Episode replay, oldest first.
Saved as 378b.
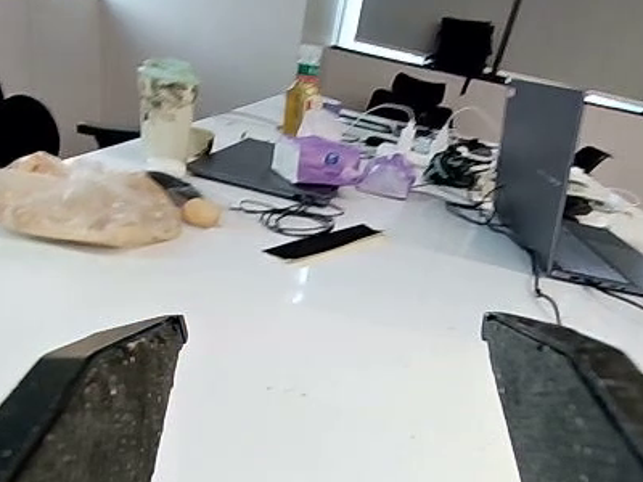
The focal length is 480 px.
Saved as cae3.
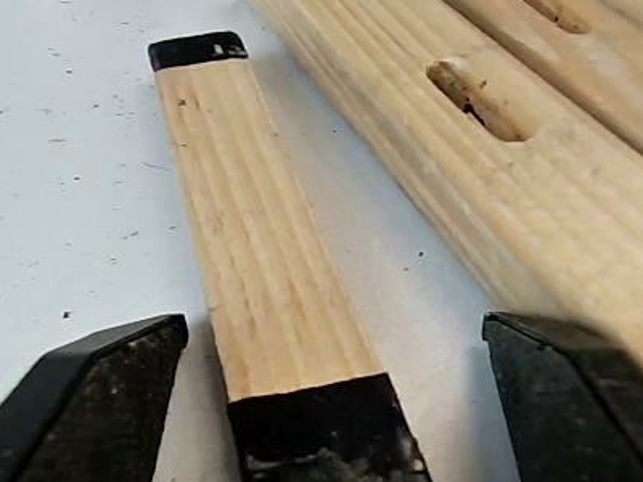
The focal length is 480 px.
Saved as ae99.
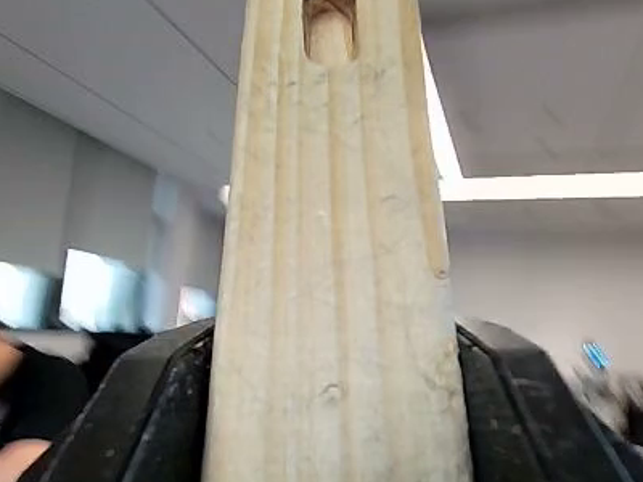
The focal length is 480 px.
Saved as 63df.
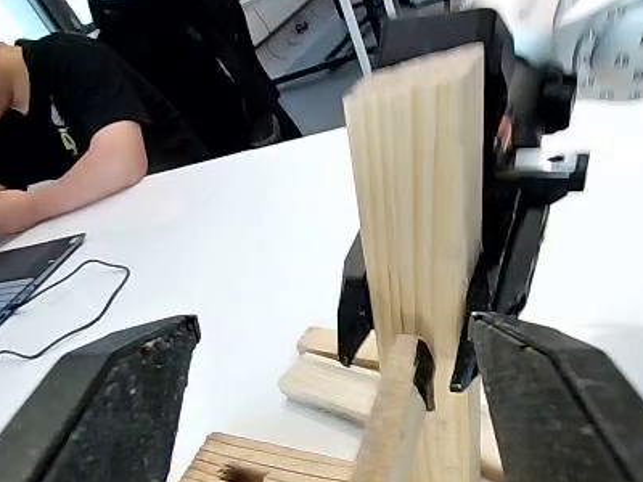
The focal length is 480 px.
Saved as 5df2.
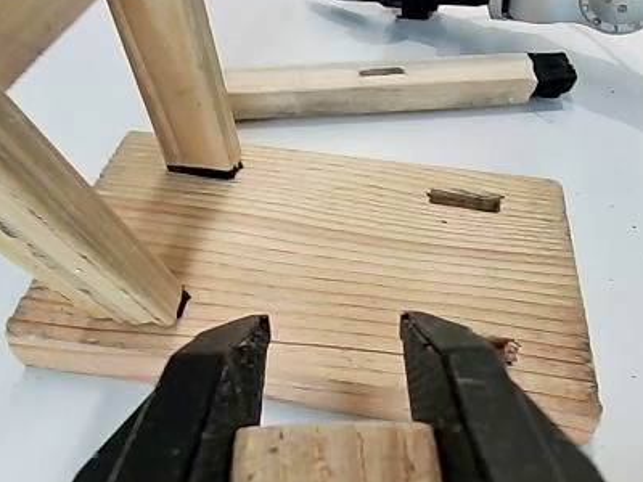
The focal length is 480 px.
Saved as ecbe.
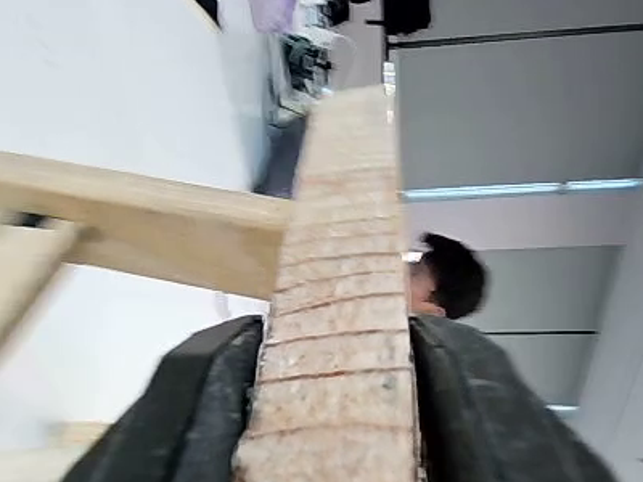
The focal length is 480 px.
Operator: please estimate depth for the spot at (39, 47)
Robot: 333 mm.
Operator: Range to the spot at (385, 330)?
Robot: 86 mm.
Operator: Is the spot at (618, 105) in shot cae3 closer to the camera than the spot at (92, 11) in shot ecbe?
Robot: Yes.
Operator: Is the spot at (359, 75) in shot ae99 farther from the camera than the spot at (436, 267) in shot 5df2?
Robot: No.
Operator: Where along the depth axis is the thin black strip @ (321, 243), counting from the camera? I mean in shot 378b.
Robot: 625 mm.
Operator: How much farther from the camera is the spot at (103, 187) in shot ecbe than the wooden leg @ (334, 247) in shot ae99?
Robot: 80 mm.
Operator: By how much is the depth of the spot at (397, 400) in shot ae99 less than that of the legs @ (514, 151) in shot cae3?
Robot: 36 mm.
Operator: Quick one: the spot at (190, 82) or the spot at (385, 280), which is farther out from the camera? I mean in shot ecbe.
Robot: The spot at (190, 82).
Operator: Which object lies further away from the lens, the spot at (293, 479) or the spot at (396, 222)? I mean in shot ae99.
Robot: The spot at (396, 222).
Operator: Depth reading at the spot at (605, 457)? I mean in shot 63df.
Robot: 54 mm.
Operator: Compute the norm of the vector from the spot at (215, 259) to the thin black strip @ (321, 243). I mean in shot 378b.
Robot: 155 mm.
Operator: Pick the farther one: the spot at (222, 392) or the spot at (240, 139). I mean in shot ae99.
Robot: The spot at (240, 139).
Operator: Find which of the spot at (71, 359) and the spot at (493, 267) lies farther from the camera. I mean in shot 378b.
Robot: The spot at (493, 267).
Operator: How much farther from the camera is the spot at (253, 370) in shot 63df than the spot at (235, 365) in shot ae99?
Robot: 339 mm.
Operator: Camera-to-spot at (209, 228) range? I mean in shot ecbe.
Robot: 158 mm.
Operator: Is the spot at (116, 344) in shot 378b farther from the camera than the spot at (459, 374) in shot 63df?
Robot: No.
